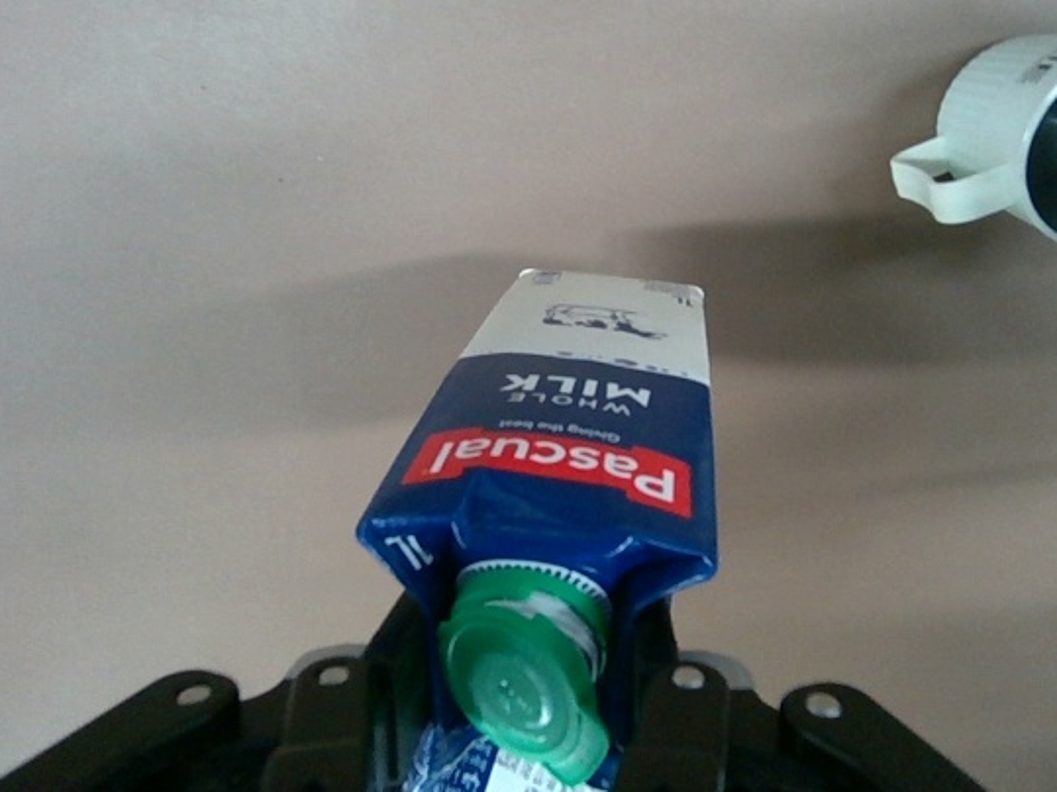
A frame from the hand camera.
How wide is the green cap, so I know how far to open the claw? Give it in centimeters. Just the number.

2.7

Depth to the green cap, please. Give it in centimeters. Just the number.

12.4

